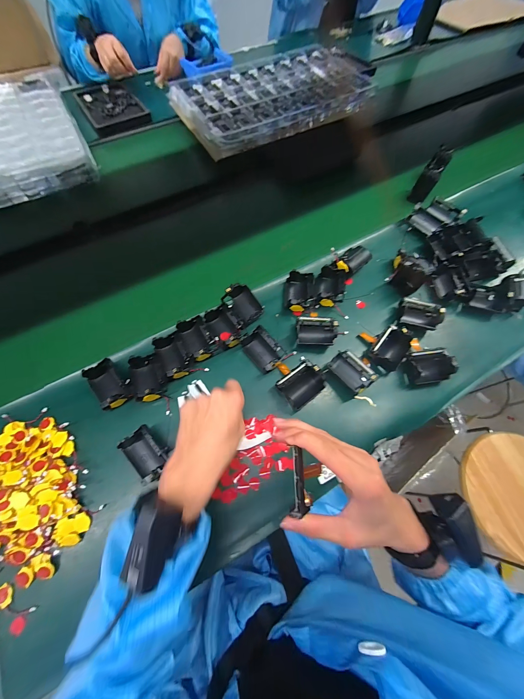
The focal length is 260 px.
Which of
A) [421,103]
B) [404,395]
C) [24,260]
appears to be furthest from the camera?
[421,103]

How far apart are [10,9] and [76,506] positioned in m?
1.146

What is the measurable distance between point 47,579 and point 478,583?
511mm

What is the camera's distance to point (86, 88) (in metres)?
0.782

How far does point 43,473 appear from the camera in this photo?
36.7cm

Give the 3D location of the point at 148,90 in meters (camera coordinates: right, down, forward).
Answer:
(-0.326, -0.742, 0.758)

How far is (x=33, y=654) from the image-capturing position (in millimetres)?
323

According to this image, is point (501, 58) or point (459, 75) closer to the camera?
point (501, 58)

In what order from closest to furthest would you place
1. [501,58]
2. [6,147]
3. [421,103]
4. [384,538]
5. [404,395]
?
[384,538]
[404,395]
[6,147]
[501,58]
[421,103]

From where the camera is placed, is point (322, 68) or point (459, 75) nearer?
point (322, 68)

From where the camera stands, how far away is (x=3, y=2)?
0.636m

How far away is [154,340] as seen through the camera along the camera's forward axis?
16.97 inches

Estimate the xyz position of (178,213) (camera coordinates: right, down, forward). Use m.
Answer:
(-0.200, -0.324, 0.630)

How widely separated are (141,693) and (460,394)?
1.789ft

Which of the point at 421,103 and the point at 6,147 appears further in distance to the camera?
the point at 421,103

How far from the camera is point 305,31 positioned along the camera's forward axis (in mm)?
1032

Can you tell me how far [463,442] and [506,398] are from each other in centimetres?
71.1

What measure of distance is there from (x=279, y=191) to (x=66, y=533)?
0.779 meters

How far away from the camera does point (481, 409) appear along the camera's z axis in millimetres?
1214

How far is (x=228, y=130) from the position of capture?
61.7 centimetres

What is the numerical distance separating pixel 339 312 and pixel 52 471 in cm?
51.9

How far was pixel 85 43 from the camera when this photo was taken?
729 millimetres

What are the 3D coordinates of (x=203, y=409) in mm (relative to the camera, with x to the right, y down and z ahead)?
(-70, 71, 313)
